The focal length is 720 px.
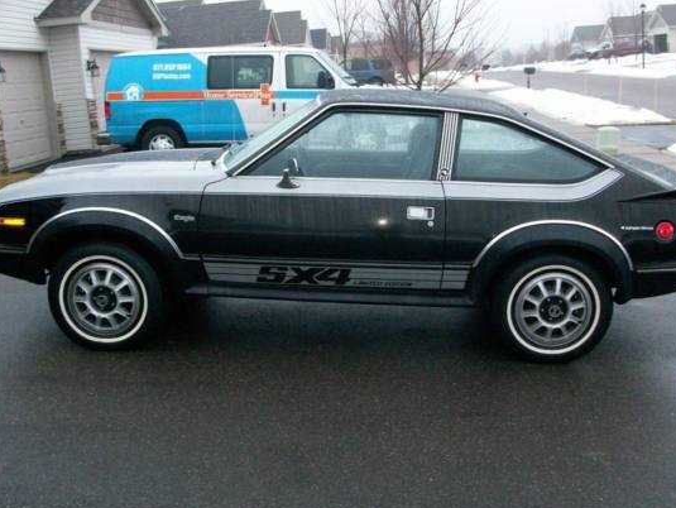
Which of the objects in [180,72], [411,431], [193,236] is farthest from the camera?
[180,72]

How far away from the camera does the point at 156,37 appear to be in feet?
64.4

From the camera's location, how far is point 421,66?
10.2 metres

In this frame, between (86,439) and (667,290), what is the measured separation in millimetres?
3475

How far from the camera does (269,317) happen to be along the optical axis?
5386 mm

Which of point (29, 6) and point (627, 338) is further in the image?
point (29, 6)

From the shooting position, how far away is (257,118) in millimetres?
11848

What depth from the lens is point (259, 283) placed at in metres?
4.56

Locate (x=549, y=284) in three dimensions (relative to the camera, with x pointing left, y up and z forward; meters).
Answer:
(-1.31, -0.19, 4.44)

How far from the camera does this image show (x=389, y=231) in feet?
14.2

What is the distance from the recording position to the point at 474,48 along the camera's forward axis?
434 inches

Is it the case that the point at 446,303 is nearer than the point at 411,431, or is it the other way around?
the point at 411,431

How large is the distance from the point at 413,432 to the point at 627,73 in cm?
5411

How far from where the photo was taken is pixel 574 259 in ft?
14.4

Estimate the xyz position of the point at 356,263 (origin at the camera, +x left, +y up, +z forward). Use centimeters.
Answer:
(-12, -6, 443)

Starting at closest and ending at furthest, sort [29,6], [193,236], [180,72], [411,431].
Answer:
[411,431] → [193,236] → [180,72] → [29,6]

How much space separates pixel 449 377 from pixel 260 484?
5.10ft

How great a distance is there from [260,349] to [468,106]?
81.9 inches

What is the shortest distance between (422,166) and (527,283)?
0.97m

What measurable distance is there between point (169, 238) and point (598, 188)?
2655 millimetres

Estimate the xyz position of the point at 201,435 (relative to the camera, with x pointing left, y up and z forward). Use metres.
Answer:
(0.69, -0.92, 3.63)

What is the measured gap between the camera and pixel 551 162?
14.7 feet
